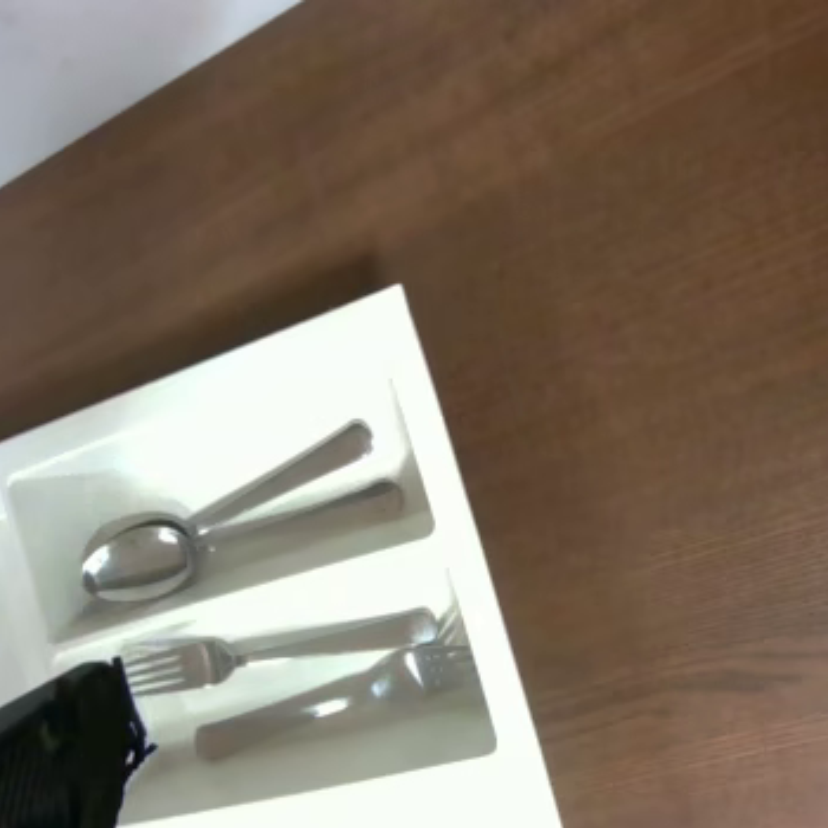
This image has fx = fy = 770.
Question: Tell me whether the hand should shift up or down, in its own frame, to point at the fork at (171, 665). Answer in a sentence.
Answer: In the gripper's own frame, pointing straight at the fork at (171, 665) requires the gripper to move down.

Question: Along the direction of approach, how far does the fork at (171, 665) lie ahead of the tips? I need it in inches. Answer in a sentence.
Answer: The approach-axis offset between the TCP and the fork at (171, 665) is 10.5in.

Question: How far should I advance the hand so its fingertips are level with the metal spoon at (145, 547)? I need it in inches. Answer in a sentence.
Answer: Depth-wise, along the approach, the metal spoon at (145, 547) lies in front of the fingers by 11.4in.

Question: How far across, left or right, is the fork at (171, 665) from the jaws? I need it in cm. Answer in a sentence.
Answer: The arm's lateral step to align the jaws with the fork at (171, 665) is 18.6cm left.

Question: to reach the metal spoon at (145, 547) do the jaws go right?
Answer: nope

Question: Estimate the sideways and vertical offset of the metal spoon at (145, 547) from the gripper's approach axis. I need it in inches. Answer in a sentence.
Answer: In the gripper's frame, pointing the fingers straight at the metal spoon at (145, 547) calls for a shift of 7.8in left and 6.8in down.

